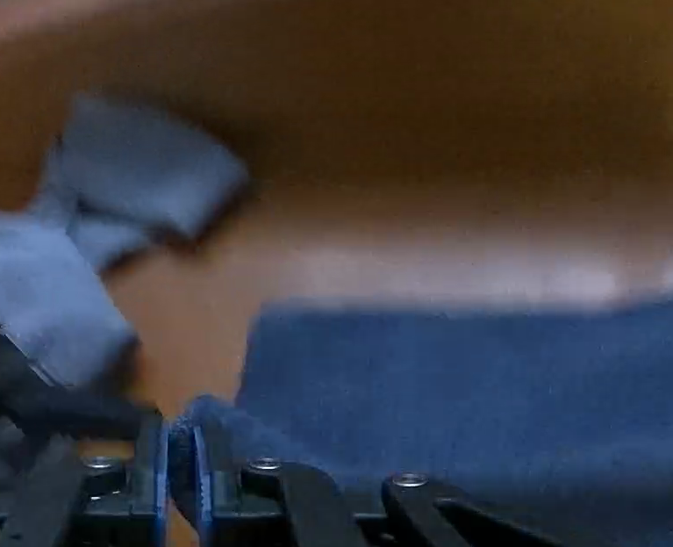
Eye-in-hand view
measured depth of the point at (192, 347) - 25.2 cm.
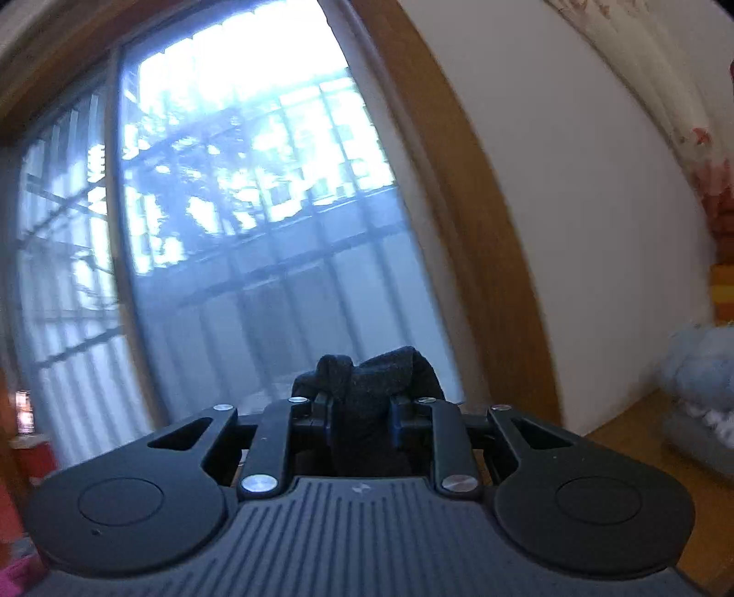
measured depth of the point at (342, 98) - 67.3 cm.
